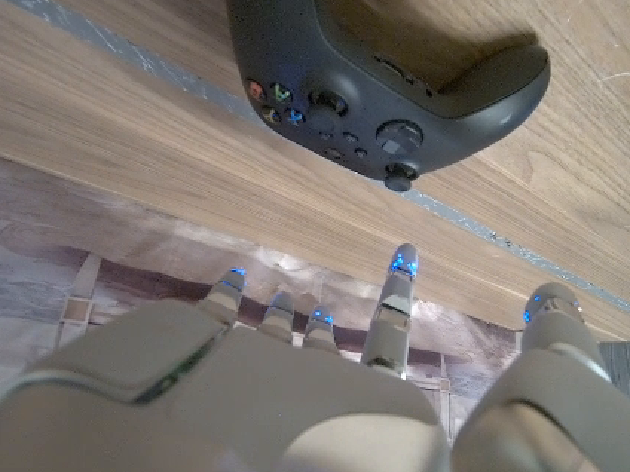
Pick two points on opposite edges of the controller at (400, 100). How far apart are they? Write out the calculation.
Actual size: about 13.6 cm
Opposite edges: (237, 60), (512, 129)
Size in the image = sqrt((512 - 237)^2 + (129 - 60)^2) = 284 px
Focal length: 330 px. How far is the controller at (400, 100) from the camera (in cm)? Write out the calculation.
Distance = focal length * actual size / size in the image = 330 * 13.6 / 284 = 15.8 cm
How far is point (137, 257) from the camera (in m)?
0.392
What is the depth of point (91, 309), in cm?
35.1
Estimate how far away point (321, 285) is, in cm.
54.2
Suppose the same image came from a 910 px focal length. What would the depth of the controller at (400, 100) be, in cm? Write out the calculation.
Distance = focal length * actual size / size in the image = 910 * 13.6 / 284 = 43.6 cm
